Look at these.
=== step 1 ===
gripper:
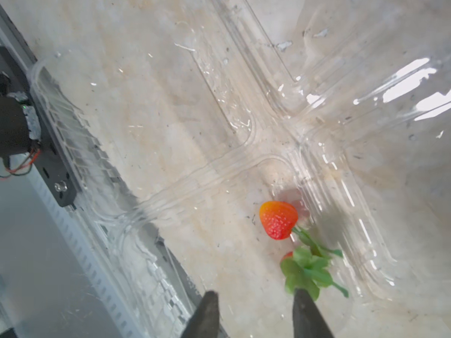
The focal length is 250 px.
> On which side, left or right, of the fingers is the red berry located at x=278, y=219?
right
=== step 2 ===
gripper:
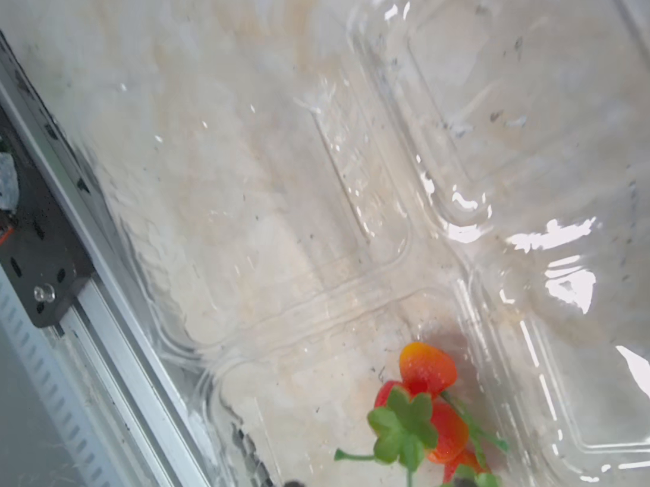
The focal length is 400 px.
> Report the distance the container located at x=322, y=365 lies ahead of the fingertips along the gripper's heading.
about 94 millimeters
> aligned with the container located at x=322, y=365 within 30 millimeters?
no
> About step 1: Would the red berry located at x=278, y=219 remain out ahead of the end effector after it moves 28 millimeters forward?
yes
